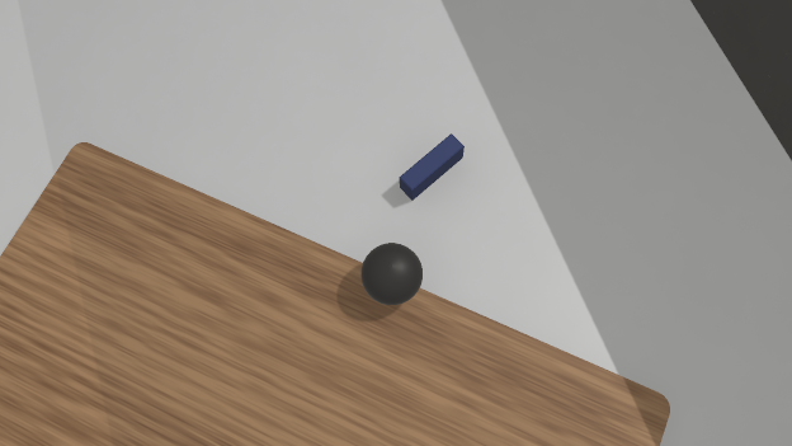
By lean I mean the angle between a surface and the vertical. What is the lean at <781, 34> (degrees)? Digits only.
0

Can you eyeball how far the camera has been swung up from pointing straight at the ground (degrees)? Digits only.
19

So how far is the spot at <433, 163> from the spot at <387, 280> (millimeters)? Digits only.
100

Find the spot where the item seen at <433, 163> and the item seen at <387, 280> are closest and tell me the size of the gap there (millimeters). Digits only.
43

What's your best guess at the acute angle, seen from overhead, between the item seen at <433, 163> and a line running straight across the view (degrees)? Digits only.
42

